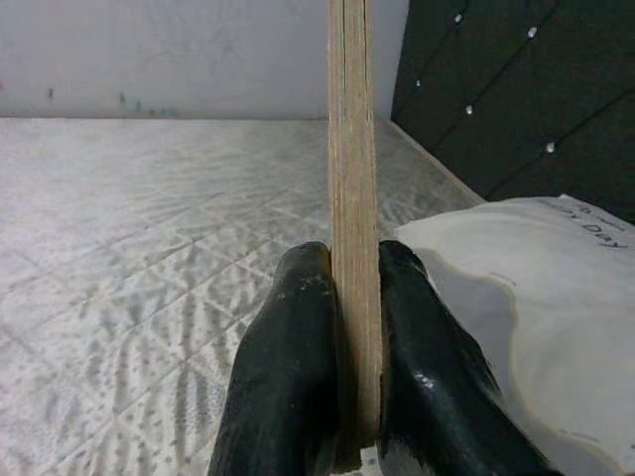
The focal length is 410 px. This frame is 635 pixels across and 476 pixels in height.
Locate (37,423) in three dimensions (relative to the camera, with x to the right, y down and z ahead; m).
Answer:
(-0.294, 0.195, 0.421)

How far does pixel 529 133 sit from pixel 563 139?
0.265ft

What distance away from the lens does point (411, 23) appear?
1.150 metres

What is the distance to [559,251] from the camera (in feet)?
1.588

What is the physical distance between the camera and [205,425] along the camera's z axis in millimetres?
433

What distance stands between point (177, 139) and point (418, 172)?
0.635 m

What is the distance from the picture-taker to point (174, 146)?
1.026m

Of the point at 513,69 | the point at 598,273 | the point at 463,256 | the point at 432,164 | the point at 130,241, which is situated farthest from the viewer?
the point at 432,164

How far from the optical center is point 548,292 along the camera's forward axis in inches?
17.58

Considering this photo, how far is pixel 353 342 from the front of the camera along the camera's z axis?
0.229 ft

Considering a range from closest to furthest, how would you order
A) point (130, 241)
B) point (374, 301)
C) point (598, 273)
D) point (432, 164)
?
point (374, 301) < point (598, 273) < point (130, 241) < point (432, 164)

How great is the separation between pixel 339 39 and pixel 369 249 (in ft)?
0.178

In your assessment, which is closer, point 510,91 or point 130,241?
point 130,241

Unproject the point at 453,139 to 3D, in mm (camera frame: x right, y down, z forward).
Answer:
(334, -243, 1002)

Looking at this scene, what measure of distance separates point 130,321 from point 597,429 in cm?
53.8

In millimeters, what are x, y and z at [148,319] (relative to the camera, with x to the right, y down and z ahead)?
(-234, 114, 551)

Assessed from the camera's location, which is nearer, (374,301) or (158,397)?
(374,301)

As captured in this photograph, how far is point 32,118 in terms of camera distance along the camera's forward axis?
1112mm

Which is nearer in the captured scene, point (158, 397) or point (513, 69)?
point (158, 397)

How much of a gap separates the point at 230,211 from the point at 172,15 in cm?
64.8

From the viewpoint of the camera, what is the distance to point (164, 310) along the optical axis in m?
0.567

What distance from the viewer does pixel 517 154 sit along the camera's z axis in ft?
2.644

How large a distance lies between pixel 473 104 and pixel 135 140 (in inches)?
33.11
